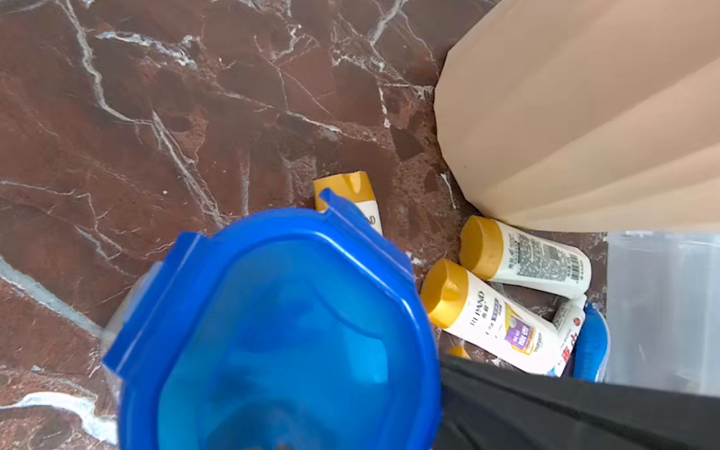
Query: If I'm looking through this camera, how far away is the point at (510, 98)? (in cm) Roughly is fine.
Result: About 29 cm.
Query: If I drew a straight line from the point at (549, 234) to the point at (621, 282), how long would it be? (in cm) Roughly is fine.
Result: About 9 cm.
Query: Which sits closer to the camera, the point at (621, 282) or the point at (121, 253), in this frame?
Result: The point at (121, 253).
Query: Of the point at (112, 398) and the point at (441, 335), is the latter farther from the camera? True or false?
Result: True.
